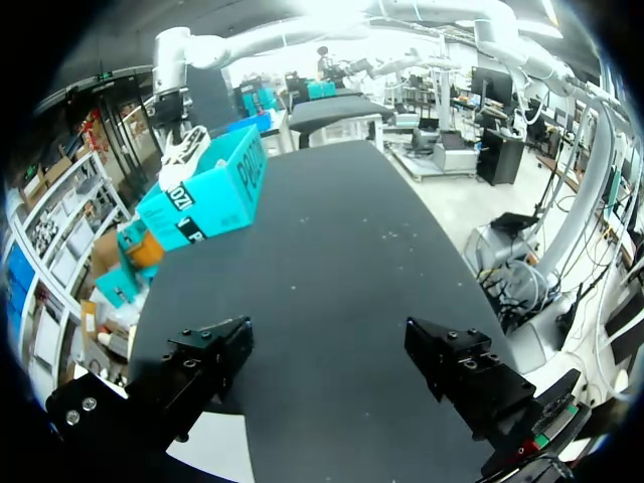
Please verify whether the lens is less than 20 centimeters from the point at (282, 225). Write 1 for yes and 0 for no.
0

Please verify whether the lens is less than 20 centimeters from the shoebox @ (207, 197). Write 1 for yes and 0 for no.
0

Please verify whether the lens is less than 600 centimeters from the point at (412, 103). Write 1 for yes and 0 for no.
1

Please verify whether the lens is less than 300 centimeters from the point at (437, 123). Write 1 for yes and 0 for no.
1

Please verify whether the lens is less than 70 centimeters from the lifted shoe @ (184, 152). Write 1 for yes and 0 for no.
1

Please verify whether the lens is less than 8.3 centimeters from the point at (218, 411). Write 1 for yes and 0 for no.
0

